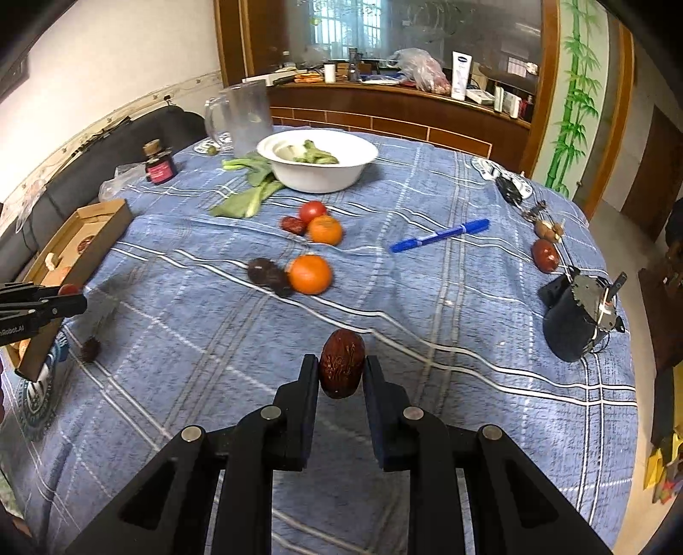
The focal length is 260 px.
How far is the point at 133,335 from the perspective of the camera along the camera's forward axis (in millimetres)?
183

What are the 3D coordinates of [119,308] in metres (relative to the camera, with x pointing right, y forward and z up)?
(-0.224, 0.200, -0.014)

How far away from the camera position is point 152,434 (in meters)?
0.133

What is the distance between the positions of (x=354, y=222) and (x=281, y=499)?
24.7 centimetres

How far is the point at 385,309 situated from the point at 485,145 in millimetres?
736

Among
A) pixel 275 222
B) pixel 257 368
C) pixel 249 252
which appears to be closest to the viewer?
pixel 257 368

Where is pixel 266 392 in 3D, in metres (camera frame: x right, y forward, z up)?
(-0.047, 0.160, -0.065)

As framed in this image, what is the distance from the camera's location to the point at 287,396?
0.089 m

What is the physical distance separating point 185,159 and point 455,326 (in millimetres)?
602

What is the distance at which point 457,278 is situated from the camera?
0.218m

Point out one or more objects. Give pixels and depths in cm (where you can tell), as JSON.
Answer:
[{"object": "small dark fruit", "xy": [90, 350]}, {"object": "tomato", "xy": [312, 210], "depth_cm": 25.3}, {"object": "dark jar", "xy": [159, 165], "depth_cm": 36.8}, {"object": "clear jug", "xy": [243, 118]}, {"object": "blue pen", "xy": [440, 235], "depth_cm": 24.9}, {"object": "wrinkled red date", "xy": [342, 368], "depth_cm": 10.9}]

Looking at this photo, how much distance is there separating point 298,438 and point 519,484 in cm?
6.7

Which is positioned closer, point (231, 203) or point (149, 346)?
point (149, 346)

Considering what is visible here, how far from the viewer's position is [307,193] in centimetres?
30.9

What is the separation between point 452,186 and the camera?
322 millimetres

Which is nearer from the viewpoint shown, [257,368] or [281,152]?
[257,368]

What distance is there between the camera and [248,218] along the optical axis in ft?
0.933

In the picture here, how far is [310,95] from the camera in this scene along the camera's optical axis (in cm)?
78.4
